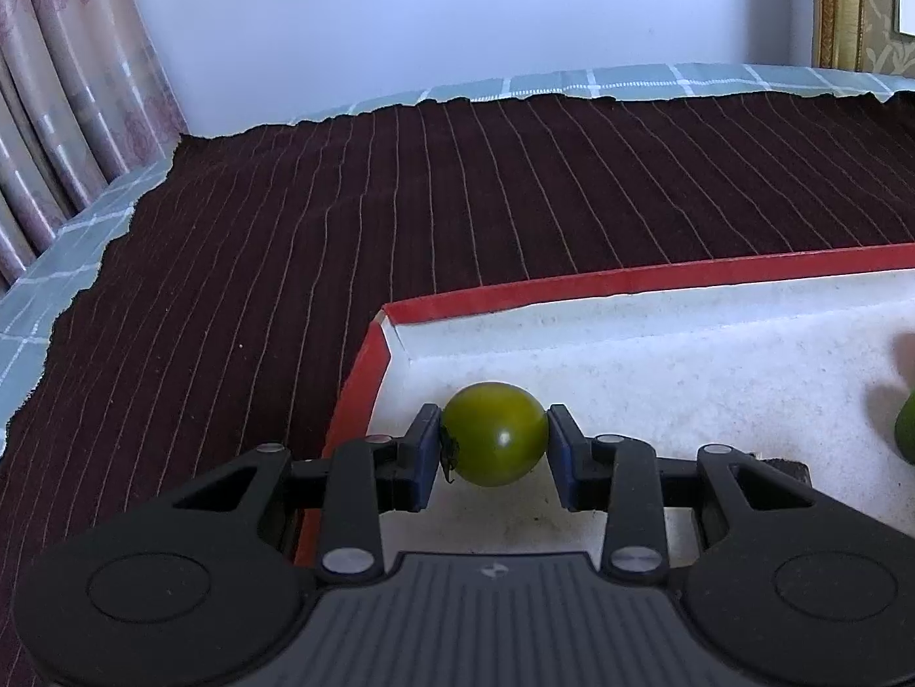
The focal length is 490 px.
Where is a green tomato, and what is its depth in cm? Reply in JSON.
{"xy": [494, 434], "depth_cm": 12.9}
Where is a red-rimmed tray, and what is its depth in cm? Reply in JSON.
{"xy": [662, 272], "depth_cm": 18.9}
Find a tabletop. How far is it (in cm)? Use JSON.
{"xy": [433, 203], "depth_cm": 32.3}
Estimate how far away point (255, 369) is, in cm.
23.6
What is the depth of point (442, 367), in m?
0.211
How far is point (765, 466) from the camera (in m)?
0.084
